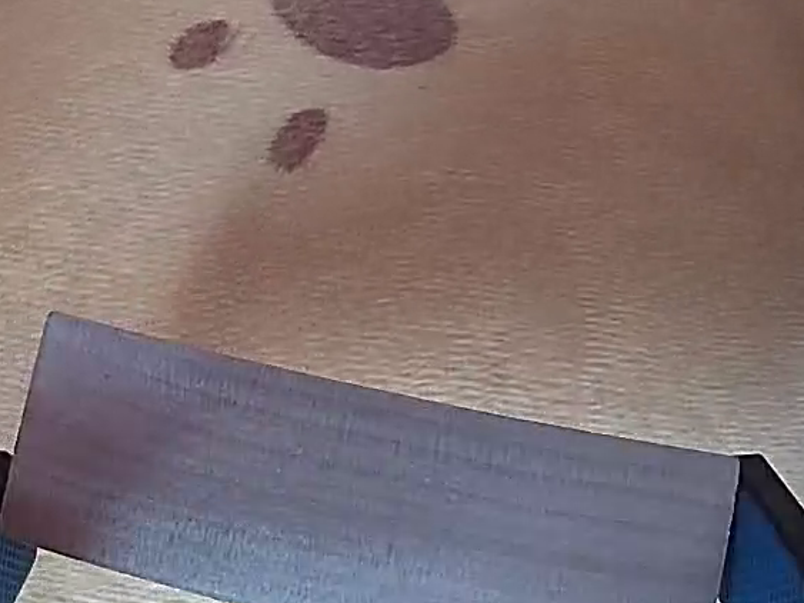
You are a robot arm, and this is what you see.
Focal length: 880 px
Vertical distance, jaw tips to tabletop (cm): 1.8
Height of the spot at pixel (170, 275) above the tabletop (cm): 0.0
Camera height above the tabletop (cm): 15.1
